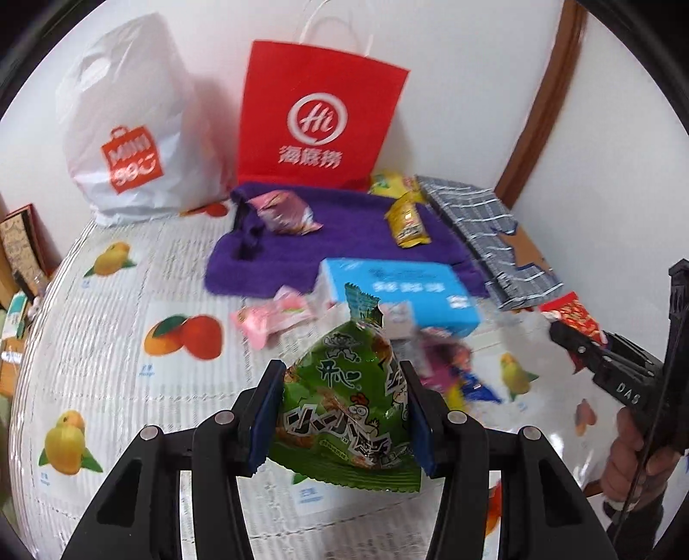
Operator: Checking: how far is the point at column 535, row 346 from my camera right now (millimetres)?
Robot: The camera is 323mm from the point at column 535, row 346.
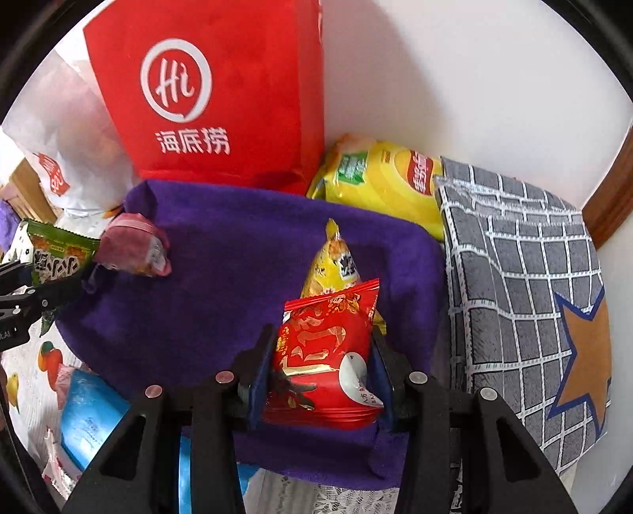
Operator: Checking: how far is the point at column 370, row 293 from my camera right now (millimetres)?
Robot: The camera is 111mm from the point at column 370, row 293.
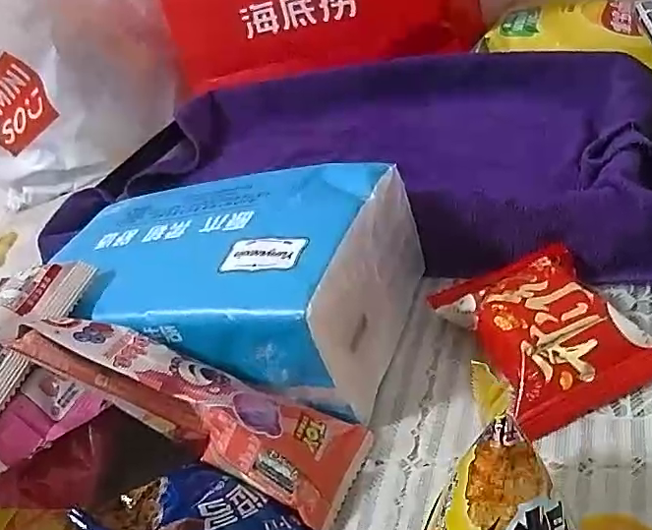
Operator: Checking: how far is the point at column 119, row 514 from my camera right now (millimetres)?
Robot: The camera is 158mm from the point at column 119, row 514.
